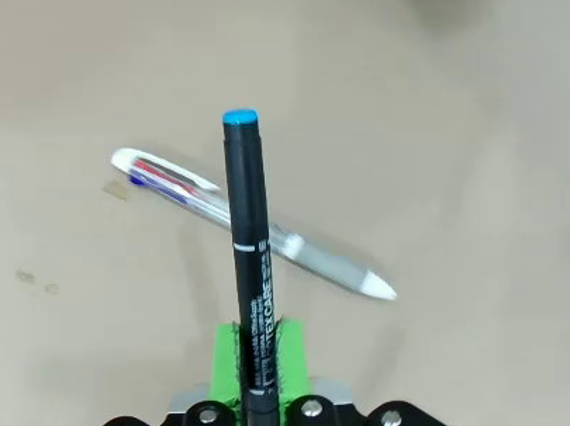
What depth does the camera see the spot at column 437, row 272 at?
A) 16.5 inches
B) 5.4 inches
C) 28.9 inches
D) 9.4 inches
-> D
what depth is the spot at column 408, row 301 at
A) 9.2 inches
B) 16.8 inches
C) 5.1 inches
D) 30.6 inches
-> A
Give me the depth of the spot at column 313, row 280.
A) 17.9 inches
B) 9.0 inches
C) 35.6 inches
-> B
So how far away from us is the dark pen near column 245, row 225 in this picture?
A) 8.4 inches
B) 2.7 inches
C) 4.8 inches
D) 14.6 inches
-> C
